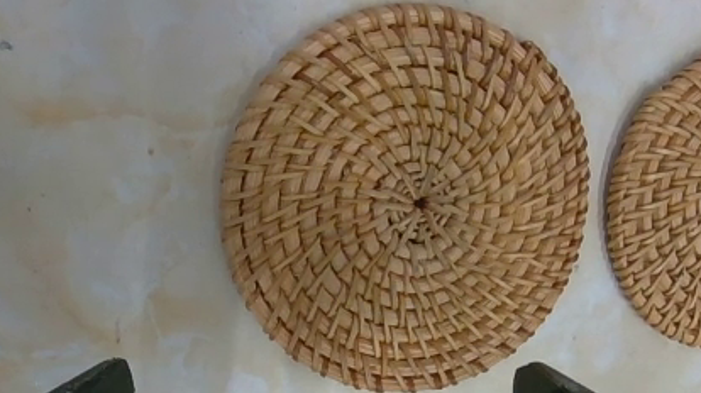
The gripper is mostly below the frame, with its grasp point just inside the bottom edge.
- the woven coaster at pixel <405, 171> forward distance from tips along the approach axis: 6 centimeters
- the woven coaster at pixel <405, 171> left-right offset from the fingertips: 2 centimeters to the right
